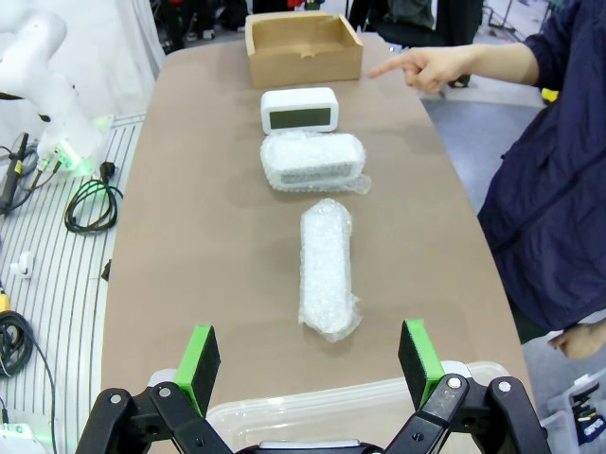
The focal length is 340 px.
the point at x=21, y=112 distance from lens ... 155.1 centimetres
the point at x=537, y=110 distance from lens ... 219.2 centimetres
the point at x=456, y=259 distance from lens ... 48.7 centimetres
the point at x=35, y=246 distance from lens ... 66.5 centimetres
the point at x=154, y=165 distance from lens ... 59.5 centimetres
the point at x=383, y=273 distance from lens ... 47.8 centimetres
